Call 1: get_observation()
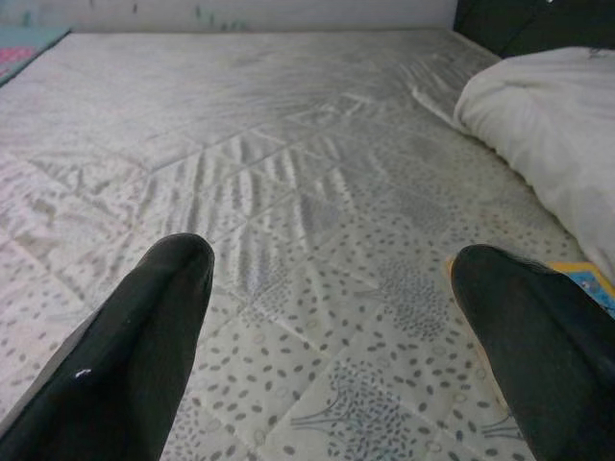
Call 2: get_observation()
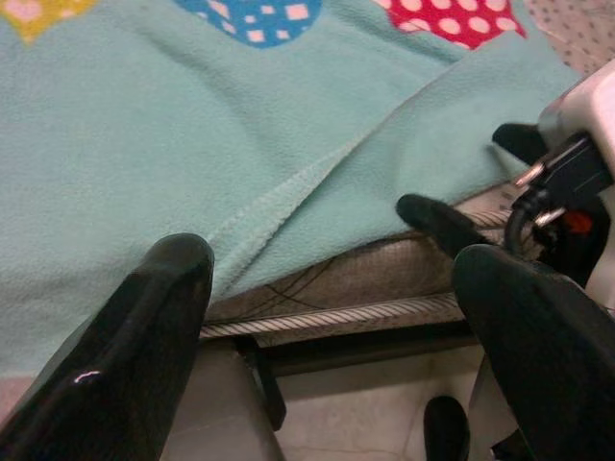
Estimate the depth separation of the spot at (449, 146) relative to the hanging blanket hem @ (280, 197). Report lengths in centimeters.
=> Approximately 3.4 cm.
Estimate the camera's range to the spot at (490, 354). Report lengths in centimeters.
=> About 8.4 cm from the camera.
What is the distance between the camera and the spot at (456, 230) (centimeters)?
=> Its depth is about 18.7 cm.
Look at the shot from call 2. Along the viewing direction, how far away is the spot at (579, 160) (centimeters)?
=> Somewhere near 14.3 cm.
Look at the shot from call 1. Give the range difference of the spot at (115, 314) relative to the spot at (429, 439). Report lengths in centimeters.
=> Just about -23.2 cm.
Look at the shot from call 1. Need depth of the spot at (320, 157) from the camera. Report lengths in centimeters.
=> Its depth is about 63.8 cm.
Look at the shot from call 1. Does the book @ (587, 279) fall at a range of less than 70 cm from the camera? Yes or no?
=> yes
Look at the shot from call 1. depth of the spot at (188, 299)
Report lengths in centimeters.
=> About 8.5 cm.
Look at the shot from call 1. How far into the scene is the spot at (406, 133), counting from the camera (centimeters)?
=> It's roughly 72.4 cm from the lens.
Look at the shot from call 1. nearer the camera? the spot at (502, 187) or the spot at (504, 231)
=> The spot at (504, 231) is closer to the camera.
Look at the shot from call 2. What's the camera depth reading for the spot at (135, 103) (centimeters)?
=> Depth: 22.7 cm.
